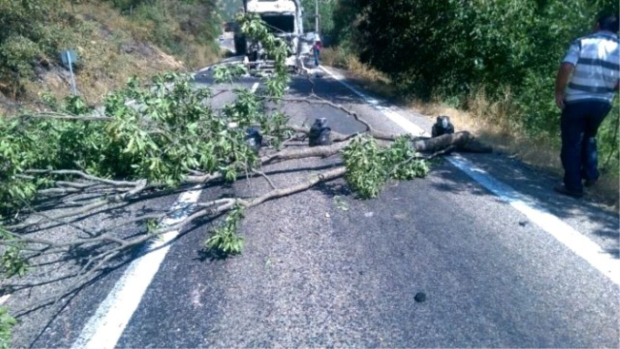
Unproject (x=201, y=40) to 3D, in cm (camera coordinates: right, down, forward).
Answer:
(-735, -905, 4216)

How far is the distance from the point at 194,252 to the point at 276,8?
25.3 m

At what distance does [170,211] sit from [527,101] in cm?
707

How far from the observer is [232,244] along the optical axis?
16.9ft

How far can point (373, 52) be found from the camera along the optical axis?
1900 centimetres

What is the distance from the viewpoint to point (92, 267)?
195 inches

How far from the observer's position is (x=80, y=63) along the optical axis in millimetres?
20312

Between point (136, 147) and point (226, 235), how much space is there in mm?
1049

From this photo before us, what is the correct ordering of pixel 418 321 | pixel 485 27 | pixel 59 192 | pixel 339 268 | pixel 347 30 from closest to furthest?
1. pixel 418 321
2. pixel 339 268
3. pixel 59 192
4. pixel 485 27
5. pixel 347 30

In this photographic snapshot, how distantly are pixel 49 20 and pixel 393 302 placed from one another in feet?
58.8

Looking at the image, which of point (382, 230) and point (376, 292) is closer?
point (376, 292)

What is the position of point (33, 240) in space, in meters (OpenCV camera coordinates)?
(-2.04, 0.48, 4.59)

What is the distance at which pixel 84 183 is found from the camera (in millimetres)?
6367

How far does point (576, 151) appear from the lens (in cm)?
661

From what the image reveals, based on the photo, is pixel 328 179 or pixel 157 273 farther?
pixel 328 179

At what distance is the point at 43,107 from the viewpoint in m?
10.4

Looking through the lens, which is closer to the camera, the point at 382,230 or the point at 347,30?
the point at 382,230

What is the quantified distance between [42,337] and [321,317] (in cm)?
182

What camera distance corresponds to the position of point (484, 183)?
7270 mm

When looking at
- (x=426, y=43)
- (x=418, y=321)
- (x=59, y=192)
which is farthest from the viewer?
(x=426, y=43)

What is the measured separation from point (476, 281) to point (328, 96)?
44.0 ft

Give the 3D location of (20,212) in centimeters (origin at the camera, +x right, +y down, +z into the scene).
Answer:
(-287, 37, 618)

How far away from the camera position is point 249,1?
96.4 feet
